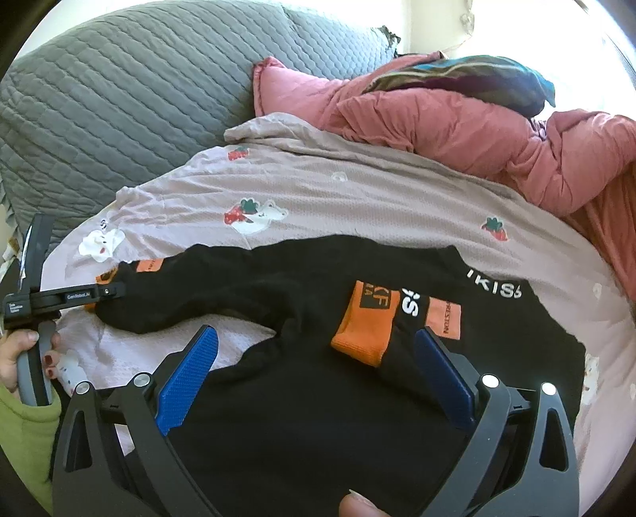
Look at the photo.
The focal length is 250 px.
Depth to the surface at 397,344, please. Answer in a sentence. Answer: The z-distance from the camera to the surface at 397,344 is 19.9 centimetres.
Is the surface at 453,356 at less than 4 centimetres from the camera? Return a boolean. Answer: false
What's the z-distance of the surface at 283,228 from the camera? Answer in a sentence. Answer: The estimated depth of the surface at 283,228 from the camera is 34.7 centimetres.
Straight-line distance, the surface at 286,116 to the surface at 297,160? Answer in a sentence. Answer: The surface at 297,160 lies at a distance from the surface at 286,116 of about 17.4 centimetres.
